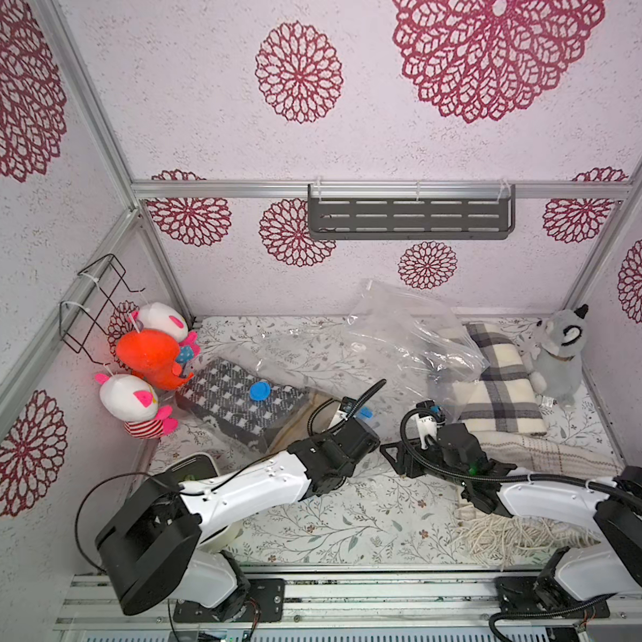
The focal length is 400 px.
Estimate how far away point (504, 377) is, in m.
1.054
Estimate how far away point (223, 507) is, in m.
0.471
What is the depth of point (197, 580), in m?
0.543
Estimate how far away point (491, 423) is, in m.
0.970
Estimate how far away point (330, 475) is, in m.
0.607
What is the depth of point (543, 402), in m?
1.039
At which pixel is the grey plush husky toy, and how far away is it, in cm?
(549, 368), 98.7 cm
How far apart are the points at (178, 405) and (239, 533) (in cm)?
35.3
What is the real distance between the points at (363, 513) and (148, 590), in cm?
50.3
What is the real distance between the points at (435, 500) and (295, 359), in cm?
53.2
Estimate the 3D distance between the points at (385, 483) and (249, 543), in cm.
31.4
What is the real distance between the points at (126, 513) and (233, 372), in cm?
59.6
